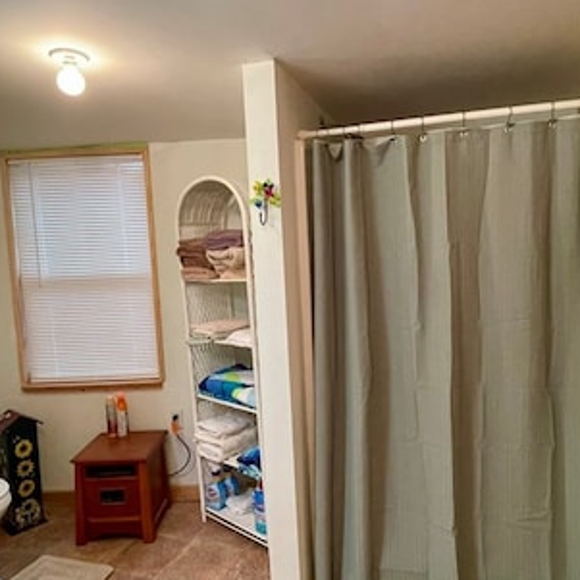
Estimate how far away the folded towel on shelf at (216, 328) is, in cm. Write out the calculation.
Edges: (190, 335), (248, 323)
Actual span ≈ 31.5 cm
Apparent span = √((248 − 190)² + (335 − 323)²) = 59 px
Focal length ≈ 460 px
Distance from the camera = focal length × actual span ÷ apparent span = 460 × 31.5 ÷ 59 = 245.6 cm
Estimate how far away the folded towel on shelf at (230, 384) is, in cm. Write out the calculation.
Edges: (197, 384), (256, 400)
Actual span ≈ 31.5 cm
Apparent span = √((256 − 197)² + (400 − 384)²) = 61 px
Distance from the camera = focal length × actual span ÷ apparent span = 460 × 31.5 ÷ 61 = 237.5 cm
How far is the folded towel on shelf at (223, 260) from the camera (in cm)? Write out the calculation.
Edges: (207, 261), (246, 261)
Actual span ≈ 19.0 cm
Apparent span = 246 − 207 = 39 px
Distance from the camera = focal length × actual span ÷ apparent span = 460 × 19.0 ÷ 39 = 224.1 cm
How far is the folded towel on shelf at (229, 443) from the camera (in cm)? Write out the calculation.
Edges: (196, 449), (256, 441)
Actual span ≈ 31.6 cm
Apparent span = √((256 − 196)² + (449 − 441)²) = 61 px
Distance from the camera = focal length × actual span ÷ apparent span = 460 × 31.6 ÷ 61 = 238.3 cm
